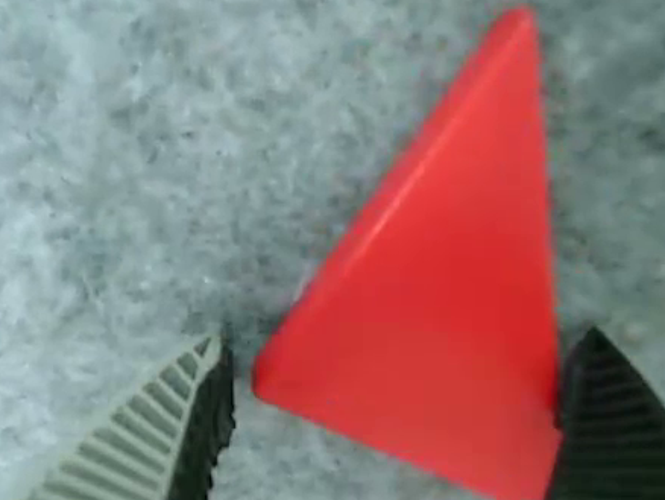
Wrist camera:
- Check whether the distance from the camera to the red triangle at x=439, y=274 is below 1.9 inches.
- No.
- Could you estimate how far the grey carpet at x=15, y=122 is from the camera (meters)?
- Around 0.084 meters.
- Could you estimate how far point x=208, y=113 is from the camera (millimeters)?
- Around 84 millimeters.
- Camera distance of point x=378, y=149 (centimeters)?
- Around 8.8 centimeters.
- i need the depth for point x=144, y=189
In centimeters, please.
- Around 8.9 centimeters.
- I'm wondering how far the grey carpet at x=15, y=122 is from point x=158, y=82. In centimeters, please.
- Around 1.9 centimeters.
